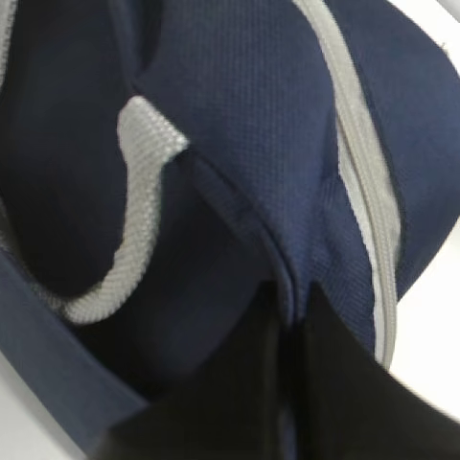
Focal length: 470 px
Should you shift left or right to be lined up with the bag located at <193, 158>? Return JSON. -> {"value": "left"}
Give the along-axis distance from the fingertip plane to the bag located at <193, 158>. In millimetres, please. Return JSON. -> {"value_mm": 8}
